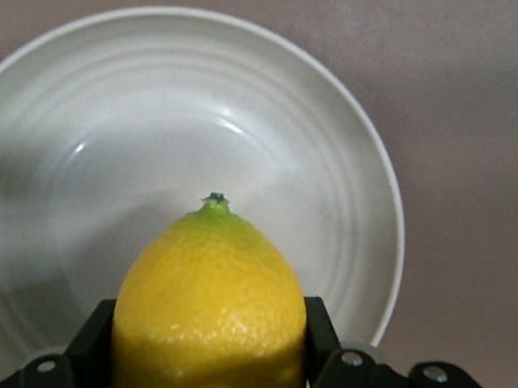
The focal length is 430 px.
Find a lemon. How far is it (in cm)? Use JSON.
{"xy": [211, 315], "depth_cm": 11.1}
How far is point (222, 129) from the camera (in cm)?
17.8
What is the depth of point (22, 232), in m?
0.175
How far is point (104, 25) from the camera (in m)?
0.156
